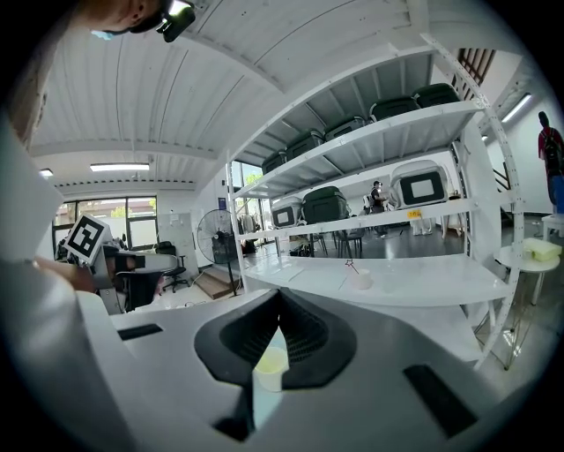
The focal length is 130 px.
pixel 187,237 further from lens than pixel 371,221
Answer:
yes
Which one's nearer, pixel 196,280 or pixel 271,141?
Answer:
Pixel 271,141, I think.
How far is pixel 180,224 from where the picture was taken? A rough figure will do.
Answer:
It's roughly 3.3 meters from the lens.
i need the depth for pixel 294,189
A rough figure will do.
Answer:
The depth is 1.5 meters.
How far back from the lens is pixel 300,204? A rough figure will do.
Answer:
It's 1.0 meters away.
Estimate how far pixel 300,204 lies from pixel 271,141 in the physical scene. A rough figure will do.
Answer:
Around 0.7 meters.
